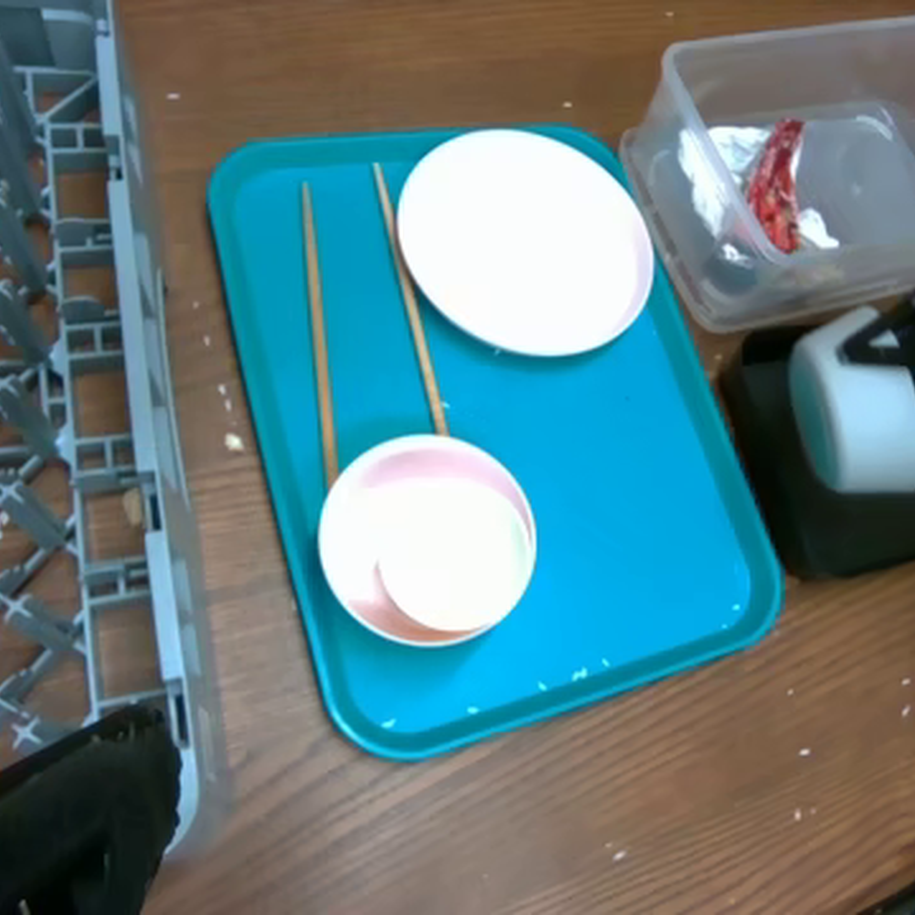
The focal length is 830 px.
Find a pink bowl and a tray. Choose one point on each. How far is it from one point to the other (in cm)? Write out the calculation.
Pink bowl: at (405, 458), depth ≈ 47.0 cm
Tray: at (654, 596), depth ≈ 53.7 cm
Gap across the image ≈ 17.2 cm
Depth gap = 53.7 − 47.0 = 6.7 cm
Total distance = √(gap across the image² + depth gap²) = √(17.2² + 6.7²) = 18.5 cm
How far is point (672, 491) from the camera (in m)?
0.569
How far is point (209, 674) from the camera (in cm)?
41.9
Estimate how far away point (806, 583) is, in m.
0.577
